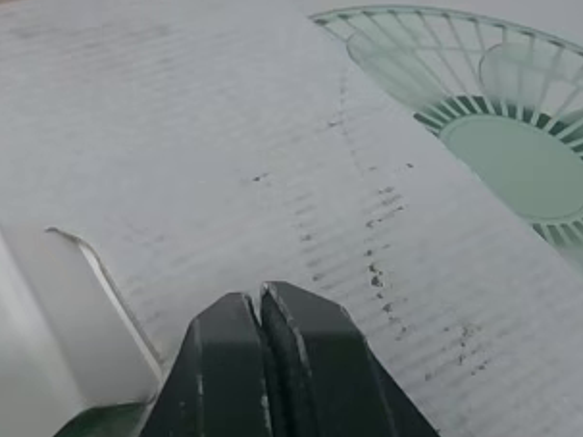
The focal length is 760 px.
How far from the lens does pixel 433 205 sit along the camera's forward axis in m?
0.130

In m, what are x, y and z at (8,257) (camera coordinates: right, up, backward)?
(-0.038, -0.005, -0.096)

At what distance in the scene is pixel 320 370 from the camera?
71mm

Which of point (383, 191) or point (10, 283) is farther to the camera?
point (383, 191)

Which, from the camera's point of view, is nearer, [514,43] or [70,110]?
[70,110]

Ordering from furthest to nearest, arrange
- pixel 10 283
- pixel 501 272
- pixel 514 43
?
pixel 514 43
pixel 501 272
pixel 10 283

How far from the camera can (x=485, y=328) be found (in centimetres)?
11.6

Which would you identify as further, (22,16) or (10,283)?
(22,16)

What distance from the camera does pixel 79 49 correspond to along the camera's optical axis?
0.138 metres

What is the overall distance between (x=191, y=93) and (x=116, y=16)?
2.8cm

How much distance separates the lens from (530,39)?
17.9 centimetres

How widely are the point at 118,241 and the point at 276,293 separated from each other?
3.4cm

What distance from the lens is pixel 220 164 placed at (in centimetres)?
12.4

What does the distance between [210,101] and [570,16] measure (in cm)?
10.4

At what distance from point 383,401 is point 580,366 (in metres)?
0.054

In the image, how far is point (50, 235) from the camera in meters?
0.103

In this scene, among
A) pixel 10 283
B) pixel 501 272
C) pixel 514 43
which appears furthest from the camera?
pixel 514 43

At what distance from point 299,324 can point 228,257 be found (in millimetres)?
36

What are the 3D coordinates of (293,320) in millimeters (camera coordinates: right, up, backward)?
(0, -11, -77)

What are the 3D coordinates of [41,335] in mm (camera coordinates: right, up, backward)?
(-31, -15, -89)

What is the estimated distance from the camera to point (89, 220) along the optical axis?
4.27 inches

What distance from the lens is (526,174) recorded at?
5.95 inches

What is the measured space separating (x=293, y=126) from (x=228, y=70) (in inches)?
0.71
